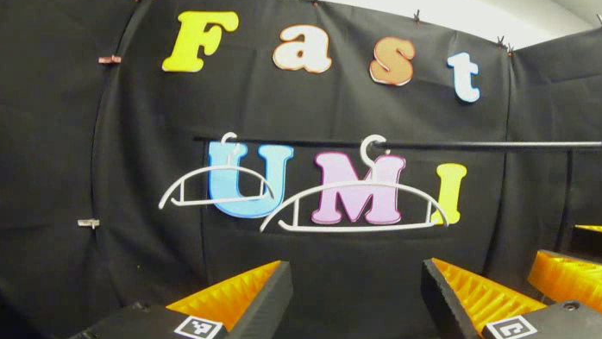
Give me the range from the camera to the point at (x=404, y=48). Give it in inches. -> 39.8
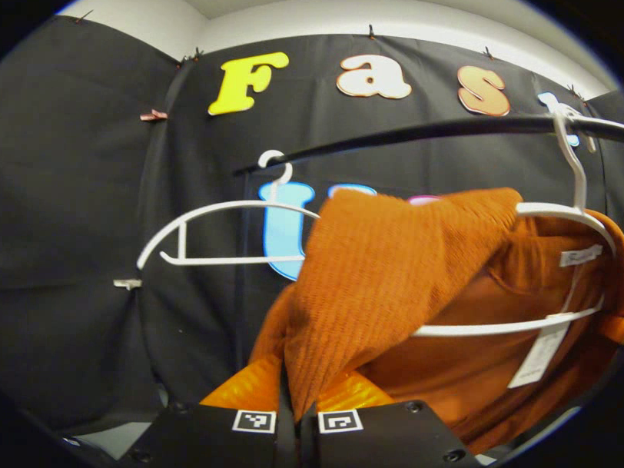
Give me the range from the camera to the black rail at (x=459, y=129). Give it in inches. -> 6.0
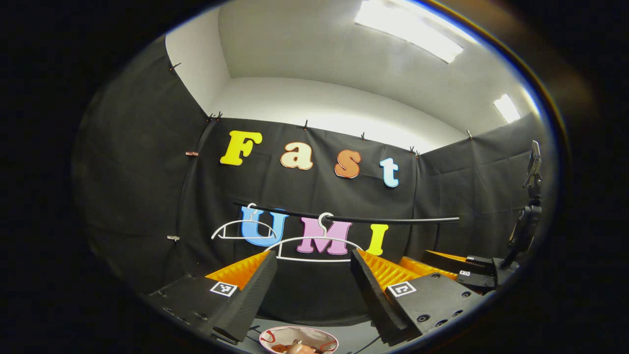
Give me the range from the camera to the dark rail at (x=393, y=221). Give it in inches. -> 15.5
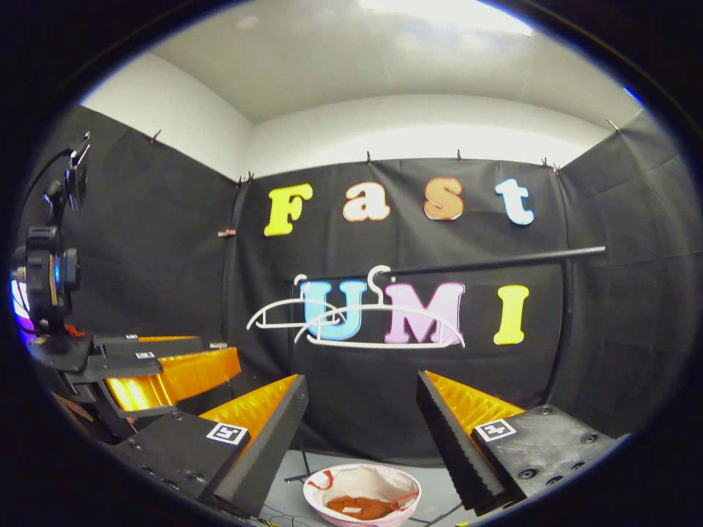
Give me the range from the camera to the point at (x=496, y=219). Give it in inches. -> 38.3
